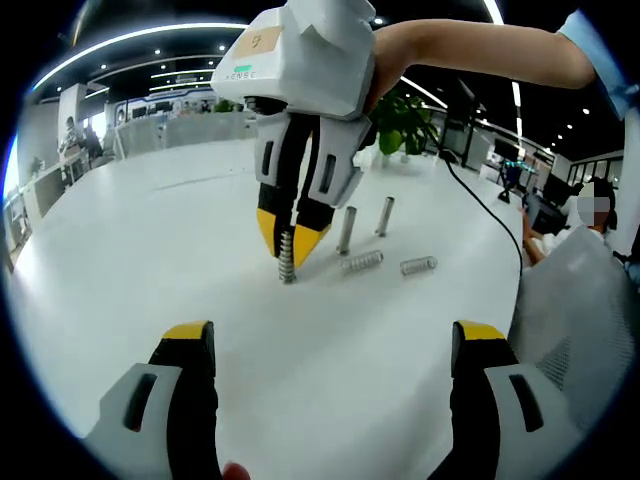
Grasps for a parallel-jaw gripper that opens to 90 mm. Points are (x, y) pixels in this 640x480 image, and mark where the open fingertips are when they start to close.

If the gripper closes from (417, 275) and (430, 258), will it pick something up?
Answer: No

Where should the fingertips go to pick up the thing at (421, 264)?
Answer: [[406, 255], [429, 282]]

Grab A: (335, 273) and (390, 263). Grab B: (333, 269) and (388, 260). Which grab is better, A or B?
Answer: B

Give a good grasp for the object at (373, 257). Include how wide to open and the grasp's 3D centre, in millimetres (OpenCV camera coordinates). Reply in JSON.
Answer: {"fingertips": [[335, 267], [384, 259]], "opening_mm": 66, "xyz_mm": [38, 34, 237]}

